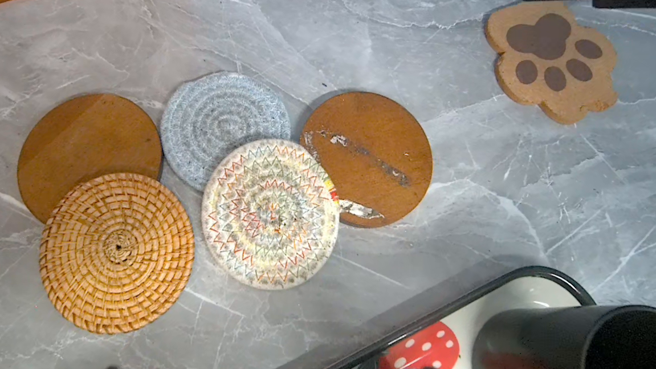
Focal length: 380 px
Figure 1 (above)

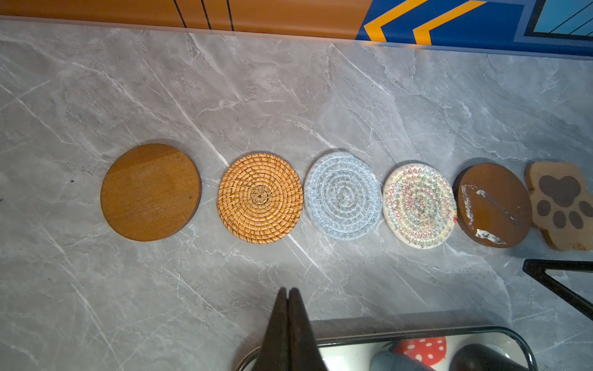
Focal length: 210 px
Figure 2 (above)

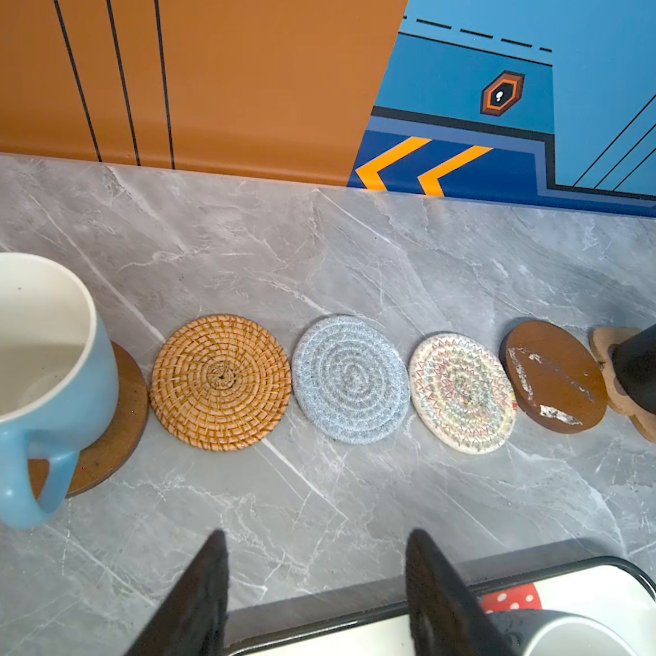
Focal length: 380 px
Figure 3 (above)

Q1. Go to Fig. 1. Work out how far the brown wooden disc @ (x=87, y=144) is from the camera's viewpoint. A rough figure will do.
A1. ~0.31 m

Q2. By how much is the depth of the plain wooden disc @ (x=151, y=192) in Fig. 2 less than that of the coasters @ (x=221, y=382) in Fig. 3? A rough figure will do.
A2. 0.05 m

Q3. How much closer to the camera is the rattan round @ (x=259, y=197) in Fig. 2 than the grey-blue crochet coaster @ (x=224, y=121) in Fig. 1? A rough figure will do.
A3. 0.06 m

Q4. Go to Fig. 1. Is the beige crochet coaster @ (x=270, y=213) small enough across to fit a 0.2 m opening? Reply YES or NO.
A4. YES

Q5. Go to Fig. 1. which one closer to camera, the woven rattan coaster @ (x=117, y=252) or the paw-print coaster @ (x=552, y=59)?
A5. the woven rattan coaster

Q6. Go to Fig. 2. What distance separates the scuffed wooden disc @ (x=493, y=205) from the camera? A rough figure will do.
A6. ~0.28 m

